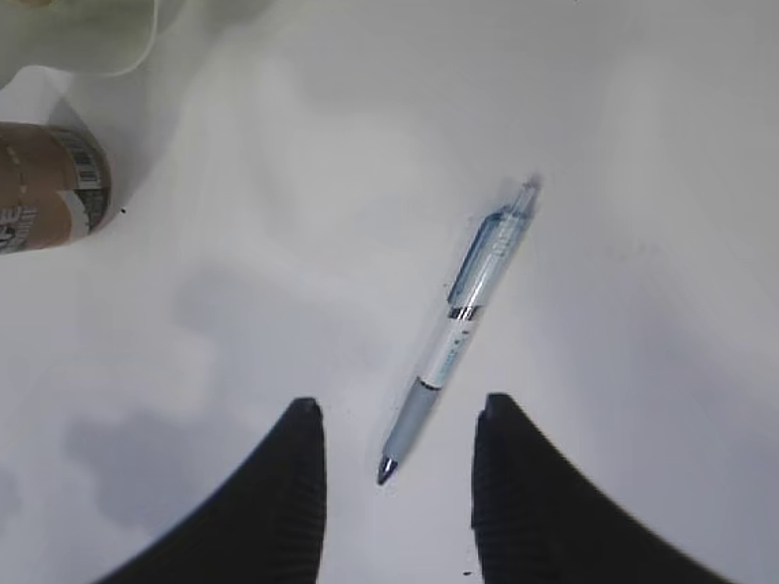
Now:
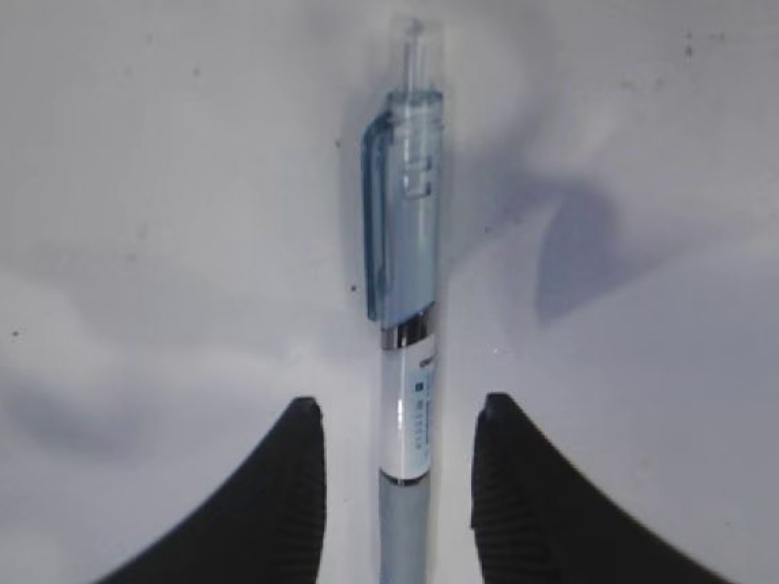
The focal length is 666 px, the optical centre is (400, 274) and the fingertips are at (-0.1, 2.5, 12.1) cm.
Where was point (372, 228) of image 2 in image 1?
[468, 260]
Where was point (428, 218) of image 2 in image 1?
[497, 266]
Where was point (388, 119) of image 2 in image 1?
[499, 216]
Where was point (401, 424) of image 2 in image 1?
[438, 356]
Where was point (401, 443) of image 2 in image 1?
[434, 365]
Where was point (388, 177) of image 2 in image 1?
[487, 240]
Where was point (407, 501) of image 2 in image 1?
[424, 397]
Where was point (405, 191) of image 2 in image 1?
[492, 249]
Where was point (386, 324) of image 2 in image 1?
[454, 306]
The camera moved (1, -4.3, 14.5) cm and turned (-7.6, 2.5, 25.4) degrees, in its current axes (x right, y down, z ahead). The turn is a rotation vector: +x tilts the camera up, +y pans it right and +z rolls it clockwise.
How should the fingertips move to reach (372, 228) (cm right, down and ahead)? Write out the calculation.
In image 1: (468, 260)
Lens distortion: small
Corrected for the turn = (468, 260) rotated by (7.6, -2.5, -25.4) degrees = (408, 152)
Shift in y = 152 - 228 = -76 px
Pixels from centre = 152 - 274 = -122 px
Depth = (focal length * move down - pixels from centre * move ahead) / shift = (666 * (-4.3) - (-122) * 14.5) / (-76) = (-2863.8 - (-1769)) / (-76) = -1094.8 / (-76) = 14.4 cm
Right of the camera = (x - centre x) * depth / focal length = (372 - 400) * 14.4 / 666 = -0.6 cm
Down from the camera = (y - centre y) * depth / focal length = (228 - 274) * 14.4 / 666 = -1.0 cm
Offset = (right, down, depth) - fingertips = (-0.6, -1.0, 14.4) - (-0.1, 2.5, 12.1) = (-0.5, -3.5, 2.3) cm
Between the fingers? no
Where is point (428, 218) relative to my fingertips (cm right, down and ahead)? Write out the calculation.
In image 1: (497, 266)
Lens distortion: small
Corrected for the turn = (497, 266) rotated by (7.6, -2.5, -25.4) degrees = (437, 145)
Shift in y = 145 - 218 = -73 px
Pixels from centre = 145 - 274 = -129 px
Depth = (focal length * move down - pixels from centre * move ahead) / shift = (666 * (-4.3) - (-129) * 14.5) / (-73) = (-2863.8 - (-1870.5)) / (-73) = -993.3 / (-73) = 13.6 cm
Right of the camera = (x - centre x) * depth / focal length = (428 - 400) * 13.6 / 666 = 0.6 cm
Down from the camera = (y - centre y) * depth / focal length = (218 - 274) * 13.6 / 666 = -1.1 cm
Offset = (right, down, depth) - fingertips = (0.6, -1.1, 13.6) - (-0.1, 2.5, 12.1) = (0.7, -3.6, 1.5) cm
Between the fingers? no
